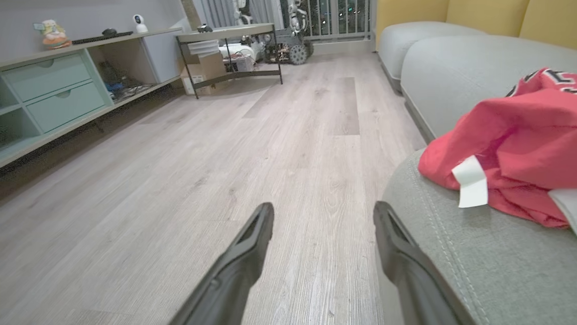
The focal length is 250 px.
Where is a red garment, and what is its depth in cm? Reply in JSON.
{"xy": [552, 137], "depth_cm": 20.3}
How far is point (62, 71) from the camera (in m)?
1.228
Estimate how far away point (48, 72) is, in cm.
116.7
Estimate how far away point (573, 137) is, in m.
0.186
